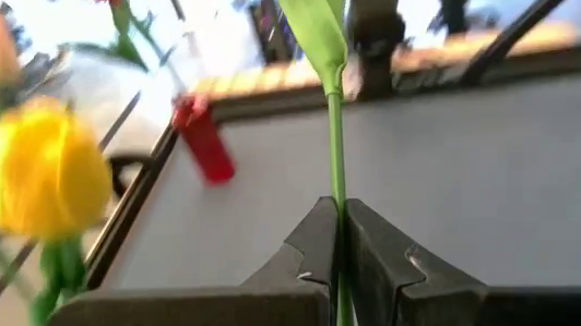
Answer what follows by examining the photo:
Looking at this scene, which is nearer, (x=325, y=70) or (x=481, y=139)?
(x=325, y=70)

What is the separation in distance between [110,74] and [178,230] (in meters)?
3.264

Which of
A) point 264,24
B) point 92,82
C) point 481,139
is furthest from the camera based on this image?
point 92,82

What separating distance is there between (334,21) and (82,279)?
0.544 feet

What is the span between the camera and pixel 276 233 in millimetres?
430

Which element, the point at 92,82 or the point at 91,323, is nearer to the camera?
the point at 91,323

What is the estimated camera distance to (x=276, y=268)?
0.065 metres

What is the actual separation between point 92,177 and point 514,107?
55.3 centimetres

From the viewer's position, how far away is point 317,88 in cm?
63.9

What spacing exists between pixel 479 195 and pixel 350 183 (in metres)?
0.156

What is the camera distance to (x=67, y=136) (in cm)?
10.1

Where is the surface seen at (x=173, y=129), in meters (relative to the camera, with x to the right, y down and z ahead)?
(-0.209, -0.061, 0.642)

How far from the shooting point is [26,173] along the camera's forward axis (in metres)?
0.096

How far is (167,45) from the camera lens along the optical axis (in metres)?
3.499

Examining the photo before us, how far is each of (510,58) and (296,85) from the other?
0.370 metres

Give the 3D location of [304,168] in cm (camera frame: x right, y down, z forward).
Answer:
(2.0, 0.7, 50.6)

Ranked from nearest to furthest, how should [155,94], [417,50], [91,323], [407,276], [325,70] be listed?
[91,323] → [407,276] → [325,70] → [417,50] → [155,94]

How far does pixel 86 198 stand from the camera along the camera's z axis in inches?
4.34

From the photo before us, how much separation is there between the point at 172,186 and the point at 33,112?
0.457 meters

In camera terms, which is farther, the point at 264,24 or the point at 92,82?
the point at 92,82

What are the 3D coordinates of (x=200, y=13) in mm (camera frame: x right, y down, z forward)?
(-977, -1630, 3851)

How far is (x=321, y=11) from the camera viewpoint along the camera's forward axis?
11.2cm

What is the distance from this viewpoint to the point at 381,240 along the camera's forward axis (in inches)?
2.96
